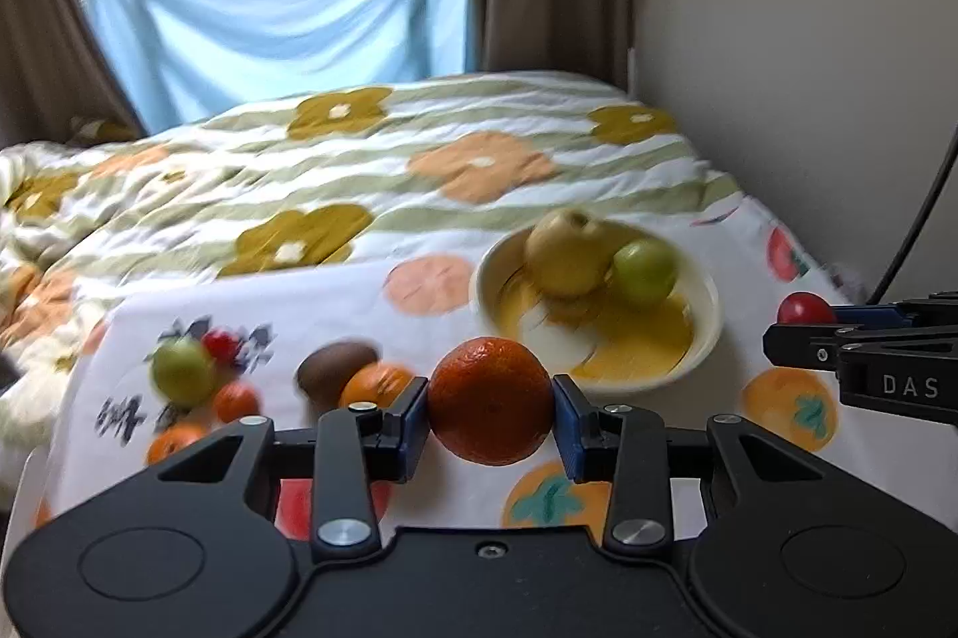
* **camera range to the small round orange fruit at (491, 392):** 13.1 cm.
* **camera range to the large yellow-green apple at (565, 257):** 39.1 cm.
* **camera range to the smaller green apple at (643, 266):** 38.3 cm.
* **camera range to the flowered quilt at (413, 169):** 96.1 cm.
